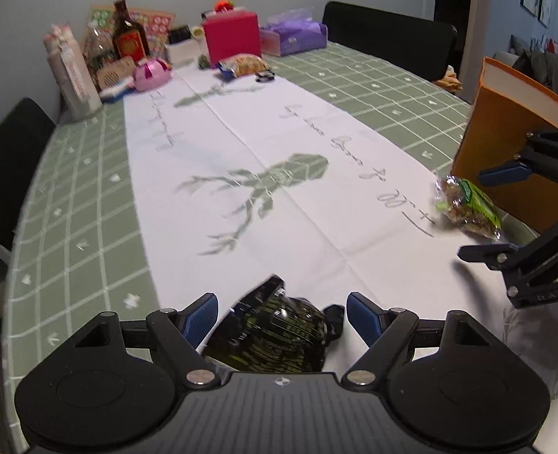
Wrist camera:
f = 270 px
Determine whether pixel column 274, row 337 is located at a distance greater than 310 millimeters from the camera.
no
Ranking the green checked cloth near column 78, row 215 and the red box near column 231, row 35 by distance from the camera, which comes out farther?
I'd go with the red box.
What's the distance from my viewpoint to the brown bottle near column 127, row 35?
Somewhere near 532 millimeters.
